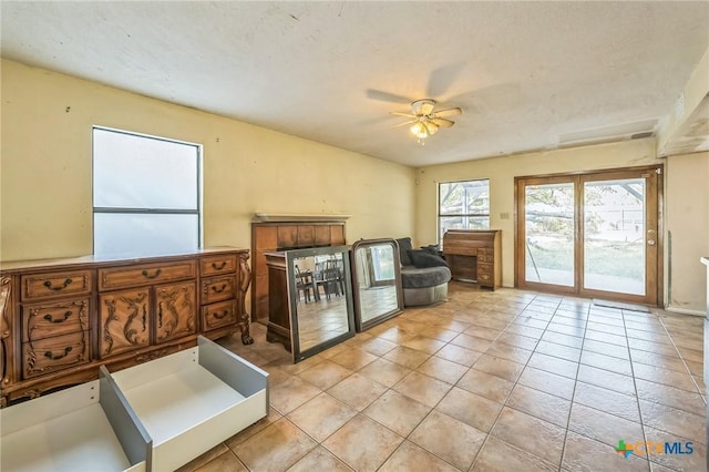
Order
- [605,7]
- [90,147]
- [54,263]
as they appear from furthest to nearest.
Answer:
[90,147] → [54,263] → [605,7]

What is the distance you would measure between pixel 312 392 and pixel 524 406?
4.96ft

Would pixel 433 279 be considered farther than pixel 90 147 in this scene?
Yes

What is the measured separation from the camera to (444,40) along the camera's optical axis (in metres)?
2.04

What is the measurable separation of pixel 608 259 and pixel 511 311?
2082 mm

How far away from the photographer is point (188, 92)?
2867 mm

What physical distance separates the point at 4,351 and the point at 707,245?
7253 mm

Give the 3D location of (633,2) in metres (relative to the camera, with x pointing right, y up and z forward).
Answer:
(1.60, 1.34, 1.68)

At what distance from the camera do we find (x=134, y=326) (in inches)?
94.9

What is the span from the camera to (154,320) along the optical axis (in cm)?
251

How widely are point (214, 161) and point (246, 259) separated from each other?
1.31m

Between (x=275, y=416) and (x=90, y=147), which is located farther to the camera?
(x=90, y=147)

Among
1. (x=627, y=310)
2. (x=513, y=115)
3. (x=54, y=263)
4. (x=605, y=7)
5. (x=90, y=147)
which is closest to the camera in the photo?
(x=605, y=7)

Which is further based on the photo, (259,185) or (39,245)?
(259,185)

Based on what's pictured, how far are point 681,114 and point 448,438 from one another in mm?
3712

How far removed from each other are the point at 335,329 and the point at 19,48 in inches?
135

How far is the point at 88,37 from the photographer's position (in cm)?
201

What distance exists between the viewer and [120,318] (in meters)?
2.34

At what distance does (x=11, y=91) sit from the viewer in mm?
2311

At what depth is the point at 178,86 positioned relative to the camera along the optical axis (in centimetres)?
275

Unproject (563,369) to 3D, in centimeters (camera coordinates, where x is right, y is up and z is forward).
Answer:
(181, -116, 255)

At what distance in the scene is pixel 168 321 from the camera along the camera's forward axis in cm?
259

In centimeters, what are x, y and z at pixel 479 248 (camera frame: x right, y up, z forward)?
(236, -24, 556)
